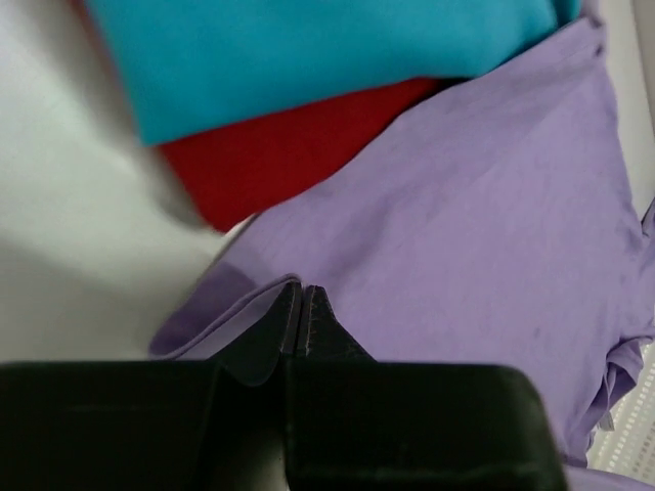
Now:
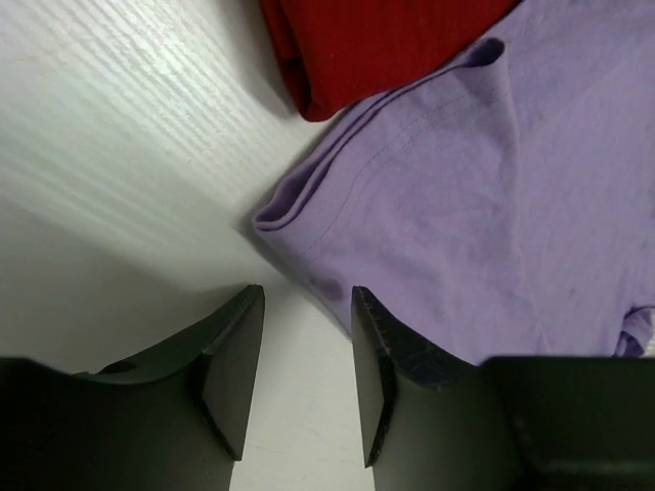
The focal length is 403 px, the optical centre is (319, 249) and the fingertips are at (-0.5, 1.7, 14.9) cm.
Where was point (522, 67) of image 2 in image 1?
[418, 163]
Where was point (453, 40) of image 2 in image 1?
[337, 155]
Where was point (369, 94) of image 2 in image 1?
[261, 209]
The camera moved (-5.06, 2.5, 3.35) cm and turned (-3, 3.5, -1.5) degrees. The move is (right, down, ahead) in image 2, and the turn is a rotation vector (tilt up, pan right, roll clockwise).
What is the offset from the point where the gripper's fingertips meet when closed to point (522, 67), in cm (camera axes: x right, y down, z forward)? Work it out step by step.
In image 1: (418, 163)
Lens distortion: small
With the camera's turn undone = (418, 163) rotated by (3, -3.5, 1.5) degrees = (396, 144)
Disparity in x = 396 - 522 = -126 px
Pixels from centre = 396 - 319 = 77 px
Depth = (focal length * move right - pixels from centre * move ahead) / disparity = (403 * (-5.06) - 77 * 3.35) / (-126) = (-2039.18 - 257.95) / (-126) = -2297.13 / (-126) = 18.2 cm
Right of the camera ~ 9.2 cm
Down from the camera ~ -8.4 cm
From the fingertips = (right, down, depth) - fingertips = (9.2, -8.4, 18.2) - (-0.5, 1.7, 14.9) = (9.7, -10.1, 3.3) cm
Between the fingers? no
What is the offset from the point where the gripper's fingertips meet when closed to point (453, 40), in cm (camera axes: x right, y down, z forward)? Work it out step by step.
In image 1: (337, 155)
Lens distortion: small
With the camera's turn undone = (337, 155) rotated by (3, -3.5, 1.5) degrees = (315, 133)
Disparity in x = 315 - 453 = -138 px
Pixels from centre = 315 - 319 = -4 px
Depth = (focal length * move right - pixels from centre * move ahead) / disparity = (403 * (-5.06) - (-4) * 3.35) / (-138) = (-2039.18 - (-13.4)) / (-138) = -2025.78 / (-138) = 14.7 cm
Right of the camera = (x - centre x) * depth / focal length = (453 - 319) * 14.7 / 403 = 4.9 cm
Down from the camera = (y - centre y) * depth / focal length = (40 - 249) * 14.7 / 403 = -7.6 cm
From the fingertips = (right, down, depth) - fingertips = (4.9, -7.6, 14.7) - (-0.5, 1.7, 14.9) = (5.4, -9.3, -0.2) cm
Between the fingers? no
